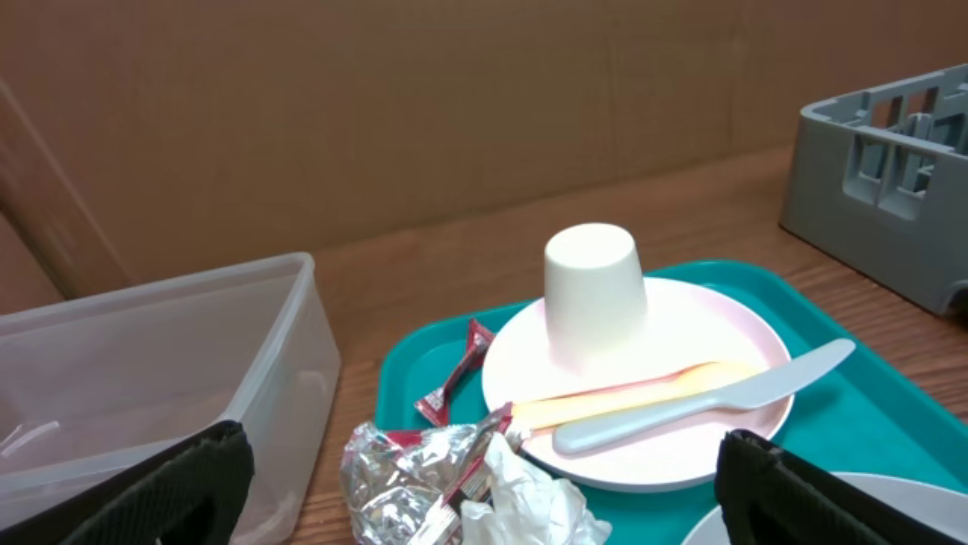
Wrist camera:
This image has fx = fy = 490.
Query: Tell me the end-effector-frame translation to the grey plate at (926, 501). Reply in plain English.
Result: 0.187m right, 0.105m down and 0.073m forward.
